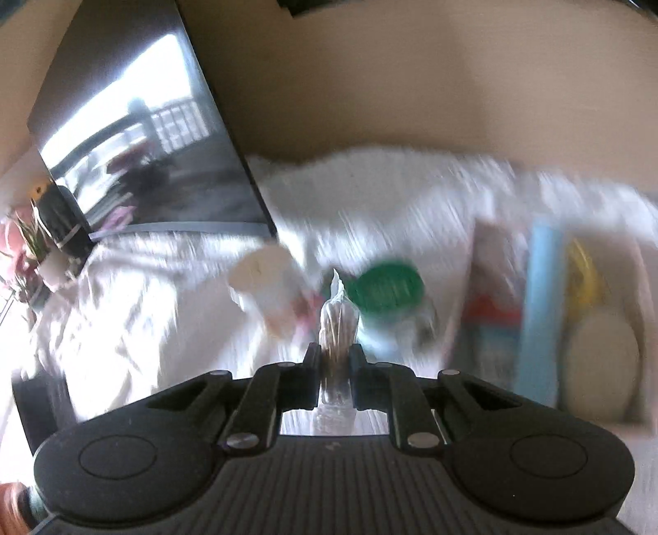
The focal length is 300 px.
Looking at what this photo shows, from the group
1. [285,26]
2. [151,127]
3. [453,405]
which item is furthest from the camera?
[151,127]

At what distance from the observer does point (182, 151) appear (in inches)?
11.85

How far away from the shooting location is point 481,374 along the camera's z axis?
0.21m

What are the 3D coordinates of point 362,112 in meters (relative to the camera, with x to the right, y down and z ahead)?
(0.035, -0.190, 0.314)

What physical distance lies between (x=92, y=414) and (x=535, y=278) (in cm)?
66.0

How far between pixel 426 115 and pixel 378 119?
56mm

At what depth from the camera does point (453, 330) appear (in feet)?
0.75

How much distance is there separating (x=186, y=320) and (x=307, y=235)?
0.672ft

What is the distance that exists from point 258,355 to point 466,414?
316 mm

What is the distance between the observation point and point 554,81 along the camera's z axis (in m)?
0.19

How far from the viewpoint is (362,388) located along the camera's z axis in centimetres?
9.0

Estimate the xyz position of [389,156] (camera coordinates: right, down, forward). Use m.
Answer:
(0.063, -0.136, 0.320)

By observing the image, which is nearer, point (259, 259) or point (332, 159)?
point (259, 259)

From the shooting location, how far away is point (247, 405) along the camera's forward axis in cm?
7.0

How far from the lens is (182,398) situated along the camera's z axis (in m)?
0.07

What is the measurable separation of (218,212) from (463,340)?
0.31 metres

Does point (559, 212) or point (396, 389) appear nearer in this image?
point (396, 389)

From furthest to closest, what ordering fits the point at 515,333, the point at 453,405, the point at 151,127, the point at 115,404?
the point at 115,404
the point at 151,127
the point at 515,333
the point at 453,405

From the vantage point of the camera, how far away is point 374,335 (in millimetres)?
262

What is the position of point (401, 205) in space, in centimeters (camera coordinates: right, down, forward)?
(7.7, -8.2, 33.4)

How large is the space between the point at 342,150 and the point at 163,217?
0.30 meters

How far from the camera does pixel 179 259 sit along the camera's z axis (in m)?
0.50
